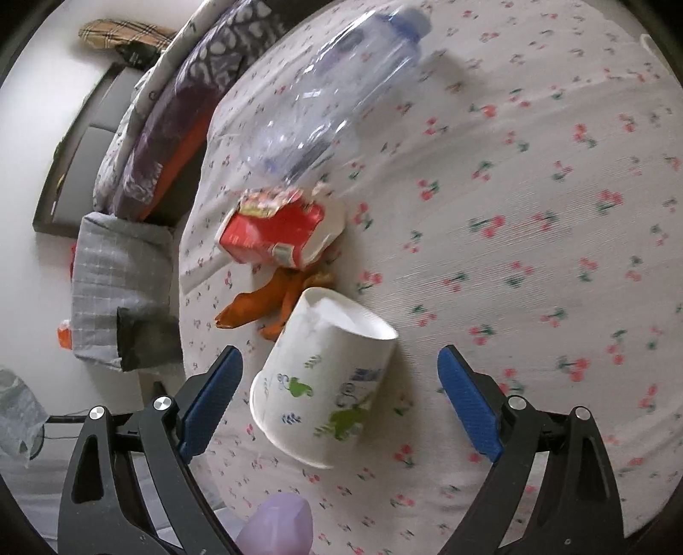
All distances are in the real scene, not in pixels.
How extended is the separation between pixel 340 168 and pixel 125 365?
102.4 centimetres

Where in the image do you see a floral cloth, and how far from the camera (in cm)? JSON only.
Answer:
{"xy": [534, 222], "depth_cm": 10.0}

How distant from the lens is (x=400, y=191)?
14.4 cm

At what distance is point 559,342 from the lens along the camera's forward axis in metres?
0.088

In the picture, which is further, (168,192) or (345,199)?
(168,192)

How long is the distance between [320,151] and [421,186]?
0.088 m

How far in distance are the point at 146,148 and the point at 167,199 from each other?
0.355 metres

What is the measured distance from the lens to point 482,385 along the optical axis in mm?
77

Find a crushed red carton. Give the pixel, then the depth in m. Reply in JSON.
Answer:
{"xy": [278, 231], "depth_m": 0.150}

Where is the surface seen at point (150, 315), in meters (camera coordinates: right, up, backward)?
(-0.838, -0.157, -0.924)

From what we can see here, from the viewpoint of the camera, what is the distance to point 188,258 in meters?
0.299

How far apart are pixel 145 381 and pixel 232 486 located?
1493 millimetres

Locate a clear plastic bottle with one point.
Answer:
(333, 86)

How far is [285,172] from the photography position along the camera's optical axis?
0.202m

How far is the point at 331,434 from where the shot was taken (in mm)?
106

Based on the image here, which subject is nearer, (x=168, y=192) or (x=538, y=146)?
(x=538, y=146)

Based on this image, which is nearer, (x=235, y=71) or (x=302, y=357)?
(x=302, y=357)

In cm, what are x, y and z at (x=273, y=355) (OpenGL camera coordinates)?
(-3.4, -3.8, -12.5)

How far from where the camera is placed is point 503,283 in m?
0.108

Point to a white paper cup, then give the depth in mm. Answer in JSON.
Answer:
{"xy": [325, 384], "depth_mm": 103}

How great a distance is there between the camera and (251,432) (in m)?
0.205

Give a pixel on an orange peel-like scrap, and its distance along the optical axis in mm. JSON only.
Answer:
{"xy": [261, 303], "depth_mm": 181}
